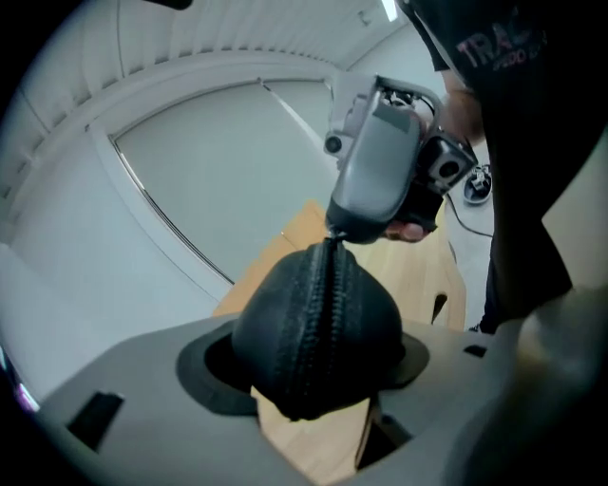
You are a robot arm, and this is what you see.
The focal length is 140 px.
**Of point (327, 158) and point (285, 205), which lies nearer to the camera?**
point (285, 205)

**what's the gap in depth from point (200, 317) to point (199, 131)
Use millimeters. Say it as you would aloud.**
two hundred forty-nine millimetres

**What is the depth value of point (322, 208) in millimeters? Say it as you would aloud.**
one thousand seventy-three millimetres

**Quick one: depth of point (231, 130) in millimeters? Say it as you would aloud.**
nine hundred eighty-three millimetres

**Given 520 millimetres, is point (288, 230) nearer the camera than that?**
no

